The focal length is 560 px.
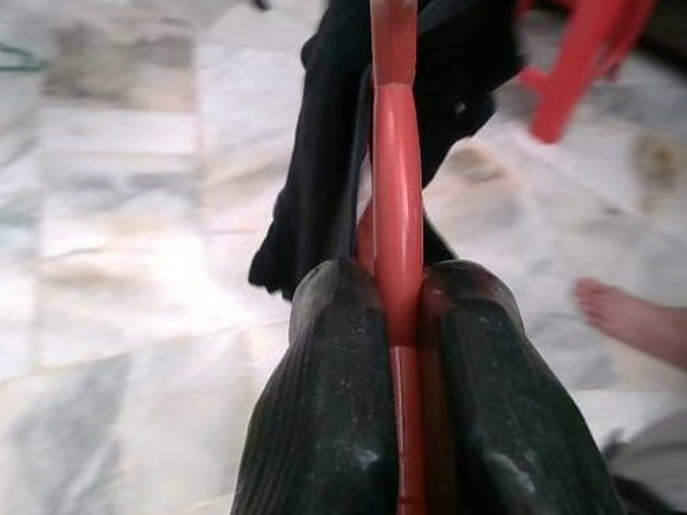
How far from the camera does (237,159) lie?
0.966m

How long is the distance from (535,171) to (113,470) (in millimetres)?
861

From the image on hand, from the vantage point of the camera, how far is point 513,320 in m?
0.070

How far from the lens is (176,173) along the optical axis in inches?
37.03

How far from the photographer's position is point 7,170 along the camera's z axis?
915 millimetres

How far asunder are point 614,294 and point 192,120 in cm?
80.0

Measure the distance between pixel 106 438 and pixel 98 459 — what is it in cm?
2.8

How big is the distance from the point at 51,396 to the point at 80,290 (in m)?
0.160

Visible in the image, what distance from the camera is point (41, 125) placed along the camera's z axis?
0.964m

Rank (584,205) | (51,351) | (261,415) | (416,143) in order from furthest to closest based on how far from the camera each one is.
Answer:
(584,205) > (51,351) > (416,143) > (261,415)

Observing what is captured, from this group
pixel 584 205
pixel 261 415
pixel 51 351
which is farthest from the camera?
pixel 584 205

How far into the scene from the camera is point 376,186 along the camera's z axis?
0.329 ft

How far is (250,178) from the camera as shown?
0.951 m

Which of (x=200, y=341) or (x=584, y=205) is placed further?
(x=584, y=205)

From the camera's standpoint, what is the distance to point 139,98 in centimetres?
101.2

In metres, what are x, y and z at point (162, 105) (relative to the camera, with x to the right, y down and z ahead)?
(-0.333, -0.282, 1.010)

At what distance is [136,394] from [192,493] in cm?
15.8

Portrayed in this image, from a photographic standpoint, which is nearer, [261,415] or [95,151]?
[261,415]

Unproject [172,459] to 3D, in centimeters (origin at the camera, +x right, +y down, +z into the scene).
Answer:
(-22.5, 26.6, 72.7)

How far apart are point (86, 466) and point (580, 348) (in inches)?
29.23

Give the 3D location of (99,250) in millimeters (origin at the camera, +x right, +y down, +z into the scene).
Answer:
(-381, -11, 863)

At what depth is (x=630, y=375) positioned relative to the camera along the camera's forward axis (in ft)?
2.832

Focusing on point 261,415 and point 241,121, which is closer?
point 261,415
